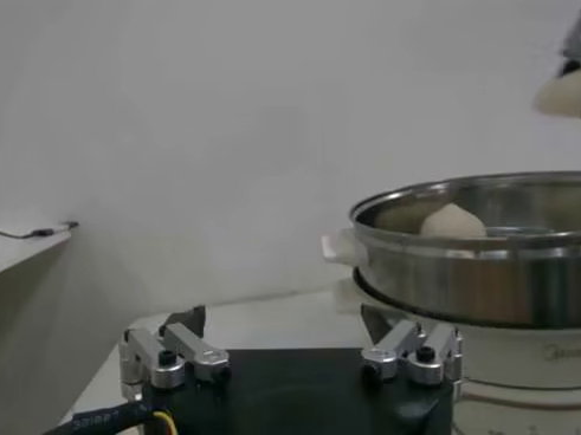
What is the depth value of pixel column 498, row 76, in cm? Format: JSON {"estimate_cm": 72.8}
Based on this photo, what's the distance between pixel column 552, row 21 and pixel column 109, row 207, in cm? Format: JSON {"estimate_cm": 87.7}
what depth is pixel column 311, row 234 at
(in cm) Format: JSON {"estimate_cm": 77.6}
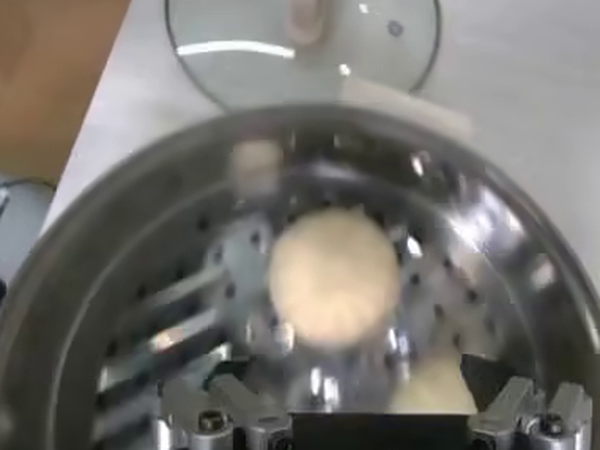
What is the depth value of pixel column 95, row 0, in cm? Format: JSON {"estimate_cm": 142.7}
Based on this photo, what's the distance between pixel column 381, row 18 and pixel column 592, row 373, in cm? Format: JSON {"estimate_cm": 43.2}
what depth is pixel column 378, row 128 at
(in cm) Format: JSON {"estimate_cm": 28.5}
